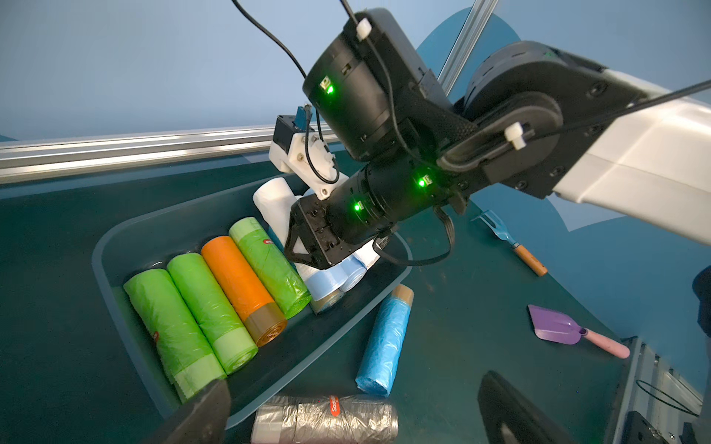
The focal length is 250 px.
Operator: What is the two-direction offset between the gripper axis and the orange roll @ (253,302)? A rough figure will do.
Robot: Left: 12 cm, down: 11 cm
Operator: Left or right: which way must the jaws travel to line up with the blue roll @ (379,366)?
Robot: Right
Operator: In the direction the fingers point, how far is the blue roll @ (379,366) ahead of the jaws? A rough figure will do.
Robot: 14 cm
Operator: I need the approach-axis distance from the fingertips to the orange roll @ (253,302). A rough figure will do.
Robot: 17 cm
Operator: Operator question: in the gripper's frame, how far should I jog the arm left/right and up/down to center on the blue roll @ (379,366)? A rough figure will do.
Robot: Right: 4 cm, down: 18 cm
